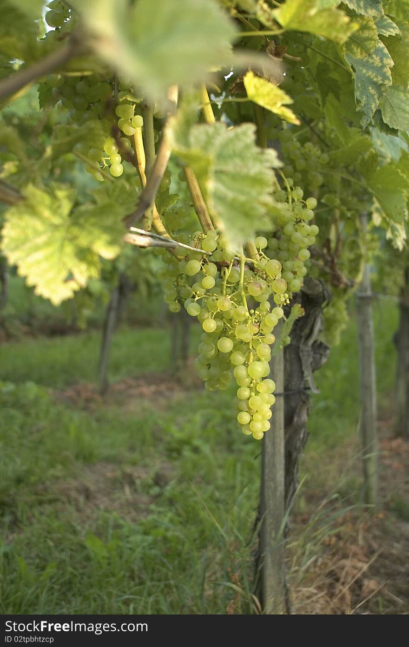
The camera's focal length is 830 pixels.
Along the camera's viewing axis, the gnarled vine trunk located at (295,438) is 131 cm out.
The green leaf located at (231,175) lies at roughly 70 cm from the camera.
